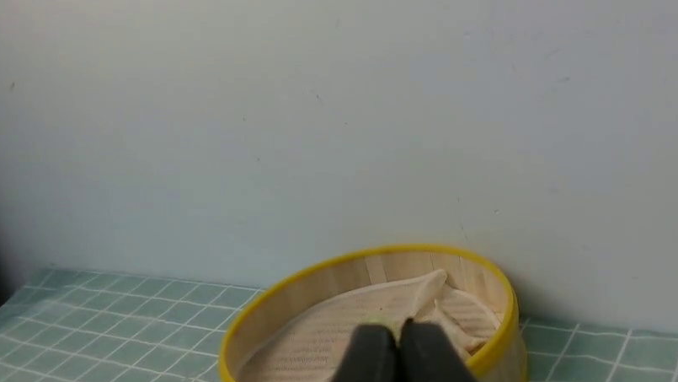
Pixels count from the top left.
Seen from the camera, which is farther off, point (222, 230) or point (546, 335)?
Answer:
point (222, 230)
Work out how far point (311, 350) is from the camera's viewpoint. No need to be exact.
Answer:
28 in
what's the real distance point (110, 128) to point (459, 22)
No need to be exact.
Answer:
19 in
